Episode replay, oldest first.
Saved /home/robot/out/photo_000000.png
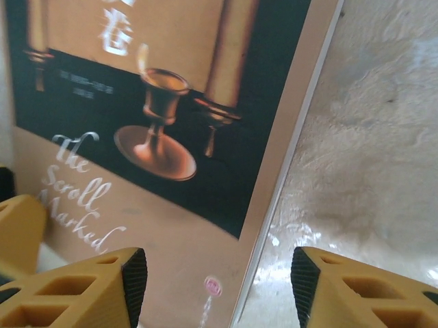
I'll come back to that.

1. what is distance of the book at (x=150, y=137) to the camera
110 mm
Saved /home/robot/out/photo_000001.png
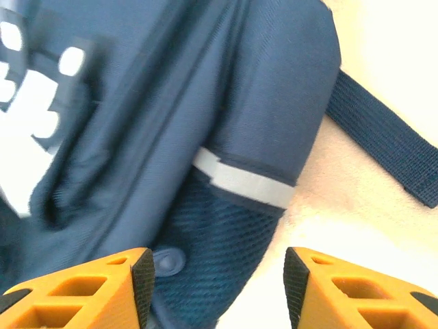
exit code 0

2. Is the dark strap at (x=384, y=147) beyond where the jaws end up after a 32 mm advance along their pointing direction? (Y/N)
Y
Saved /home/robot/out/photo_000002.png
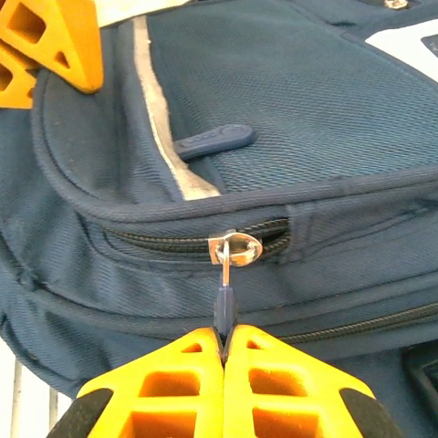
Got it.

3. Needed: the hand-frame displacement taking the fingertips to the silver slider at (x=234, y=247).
right 2 mm, up 19 mm, forward 18 mm
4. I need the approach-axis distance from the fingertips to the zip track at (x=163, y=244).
23 mm
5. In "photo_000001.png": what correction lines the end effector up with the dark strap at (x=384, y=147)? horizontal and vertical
right 90 mm, up 14 mm
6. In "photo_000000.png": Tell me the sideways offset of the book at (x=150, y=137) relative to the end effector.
left 29 mm
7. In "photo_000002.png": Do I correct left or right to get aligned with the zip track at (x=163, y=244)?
left
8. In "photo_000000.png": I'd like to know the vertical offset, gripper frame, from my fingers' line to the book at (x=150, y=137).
up 32 mm
